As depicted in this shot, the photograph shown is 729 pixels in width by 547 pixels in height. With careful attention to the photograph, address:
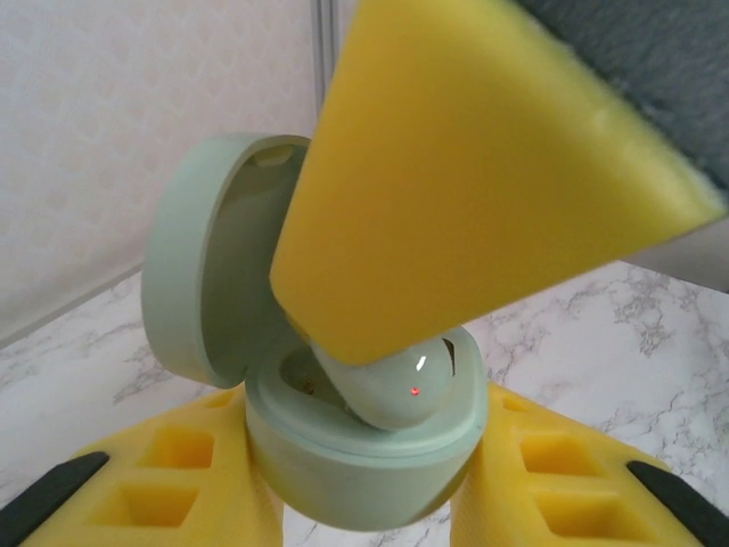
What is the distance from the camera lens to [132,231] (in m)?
0.624

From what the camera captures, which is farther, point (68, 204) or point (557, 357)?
point (68, 204)

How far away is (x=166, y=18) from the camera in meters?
0.553

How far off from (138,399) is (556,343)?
45.7 centimetres

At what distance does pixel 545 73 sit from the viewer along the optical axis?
0.109 ft

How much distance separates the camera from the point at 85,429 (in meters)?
0.418

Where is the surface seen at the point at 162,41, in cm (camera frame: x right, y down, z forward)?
(-25.1, -29.2, 55.8)

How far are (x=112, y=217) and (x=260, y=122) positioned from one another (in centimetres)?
29.3

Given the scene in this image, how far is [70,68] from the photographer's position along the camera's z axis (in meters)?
0.482

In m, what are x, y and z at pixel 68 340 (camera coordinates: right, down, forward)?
(-0.336, 0.077, 0.509)

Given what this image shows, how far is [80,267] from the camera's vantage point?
1.886 ft

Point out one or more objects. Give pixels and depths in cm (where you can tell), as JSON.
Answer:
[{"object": "mint green earbud", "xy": [410, 389]}, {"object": "mint green charging case", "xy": [343, 480], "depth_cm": 5.8}]

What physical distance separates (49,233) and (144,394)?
241mm

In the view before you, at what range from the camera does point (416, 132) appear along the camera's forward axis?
3.8 centimetres

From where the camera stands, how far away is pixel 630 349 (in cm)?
50.8

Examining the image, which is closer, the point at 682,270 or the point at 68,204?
the point at 68,204

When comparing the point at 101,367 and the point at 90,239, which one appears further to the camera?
the point at 90,239

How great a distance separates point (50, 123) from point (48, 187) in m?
0.072
